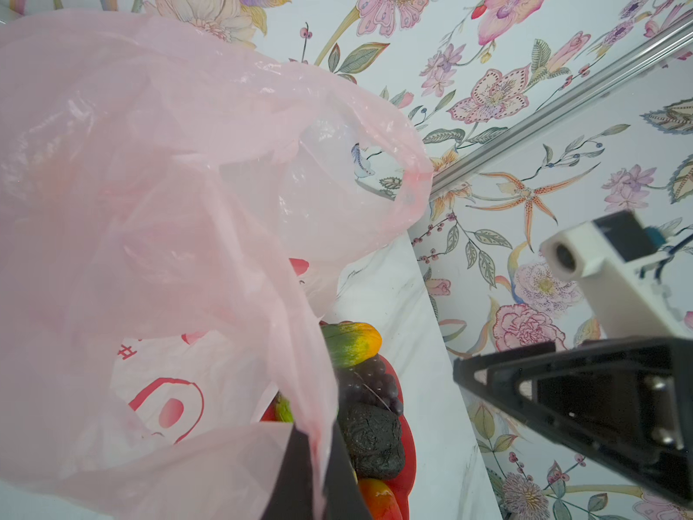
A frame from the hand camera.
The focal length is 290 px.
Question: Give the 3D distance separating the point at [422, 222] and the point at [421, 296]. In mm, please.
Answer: It comes to 246mm.

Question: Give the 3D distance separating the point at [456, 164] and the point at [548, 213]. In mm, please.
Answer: It comes to 240mm.

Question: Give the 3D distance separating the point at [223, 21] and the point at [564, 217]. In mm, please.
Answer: It comes to 741mm.

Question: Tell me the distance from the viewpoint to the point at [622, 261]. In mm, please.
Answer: That's 192mm.

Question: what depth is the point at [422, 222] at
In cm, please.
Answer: Looks like 88.8cm.

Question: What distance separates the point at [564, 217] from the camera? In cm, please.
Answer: Somewhere near 68.8cm.

